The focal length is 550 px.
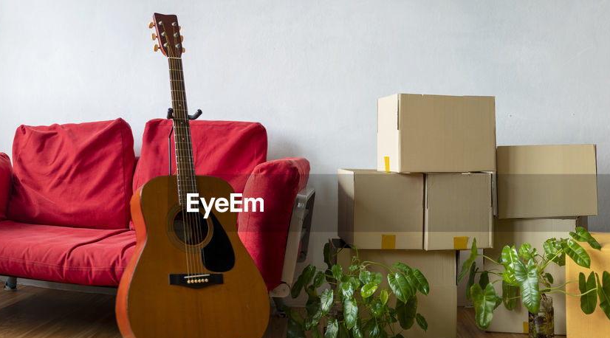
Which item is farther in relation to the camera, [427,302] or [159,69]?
[159,69]

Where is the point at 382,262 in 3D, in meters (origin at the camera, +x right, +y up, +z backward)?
(0.29, -0.35, -2.05)

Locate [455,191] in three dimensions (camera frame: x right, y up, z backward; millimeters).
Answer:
(561, -85, -2045)

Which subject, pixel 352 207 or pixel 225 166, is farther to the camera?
pixel 225 166

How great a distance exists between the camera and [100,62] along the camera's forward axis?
9.60 feet

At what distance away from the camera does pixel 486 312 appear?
1861 millimetres

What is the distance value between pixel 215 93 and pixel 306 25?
0.57m

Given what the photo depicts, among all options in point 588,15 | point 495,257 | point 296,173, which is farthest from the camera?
point 588,15

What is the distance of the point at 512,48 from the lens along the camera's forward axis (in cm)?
273

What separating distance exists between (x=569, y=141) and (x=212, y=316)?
6.77ft

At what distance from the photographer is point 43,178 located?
2.65m

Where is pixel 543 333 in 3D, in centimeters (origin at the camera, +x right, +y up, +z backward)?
(86, -60, -194)

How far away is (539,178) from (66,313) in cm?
214

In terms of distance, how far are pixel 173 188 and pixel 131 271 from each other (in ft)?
0.86

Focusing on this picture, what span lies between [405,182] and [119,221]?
4.38 feet

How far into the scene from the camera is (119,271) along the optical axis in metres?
1.93

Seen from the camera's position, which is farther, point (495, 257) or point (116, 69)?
point (116, 69)

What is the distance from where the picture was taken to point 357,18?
9.05 ft

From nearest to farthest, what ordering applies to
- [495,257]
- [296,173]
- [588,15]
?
[296,173], [495,257], [588,15]

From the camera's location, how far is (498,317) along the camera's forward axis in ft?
7.21

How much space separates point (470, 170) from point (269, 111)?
1.12 metres

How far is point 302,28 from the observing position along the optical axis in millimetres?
2777

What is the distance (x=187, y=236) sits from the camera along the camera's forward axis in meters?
1.57
